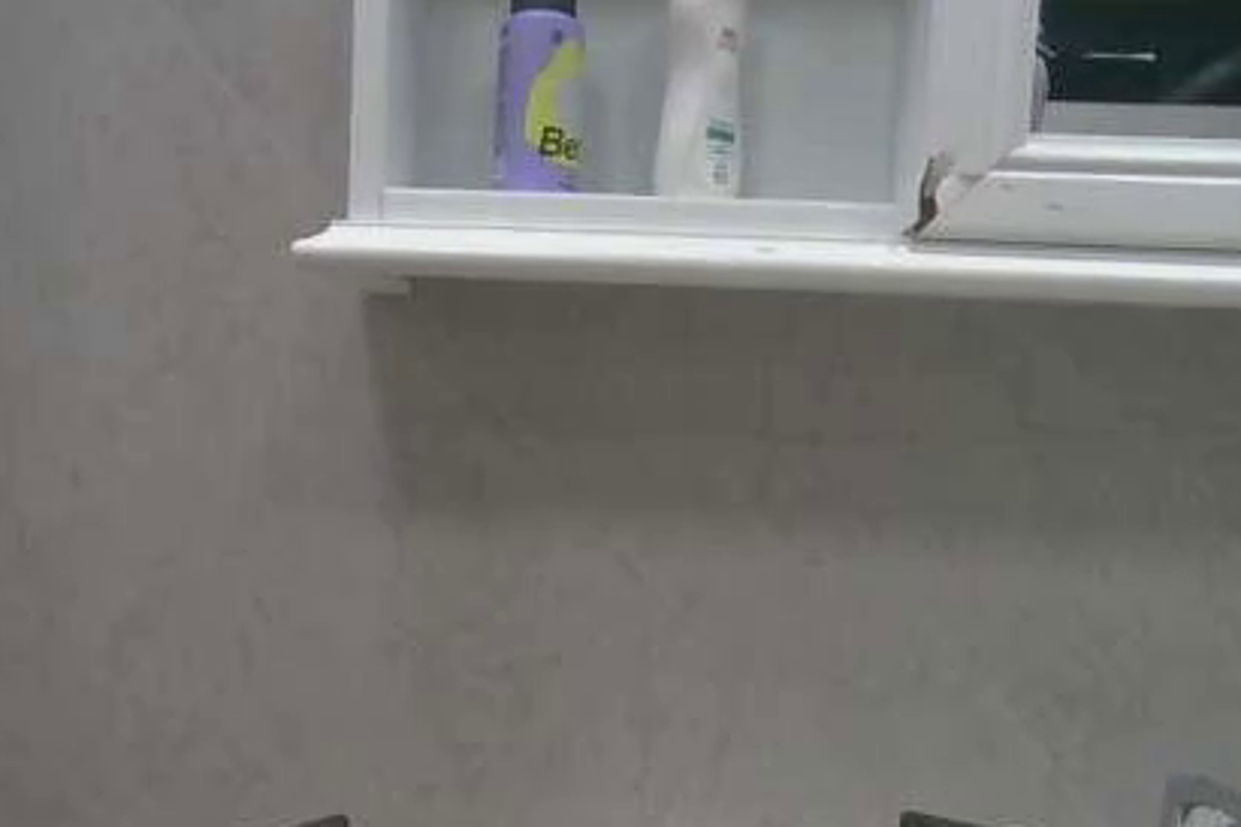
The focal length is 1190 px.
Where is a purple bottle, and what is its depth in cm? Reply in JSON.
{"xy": [545, 43], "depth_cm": 61.4}
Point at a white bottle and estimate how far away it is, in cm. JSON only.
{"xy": [699, 149], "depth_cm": 61.0}
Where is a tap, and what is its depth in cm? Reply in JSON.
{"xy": [1215, 822], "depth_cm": 59.6}
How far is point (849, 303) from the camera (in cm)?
67.4
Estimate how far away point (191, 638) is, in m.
0.731
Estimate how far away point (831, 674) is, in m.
0.699
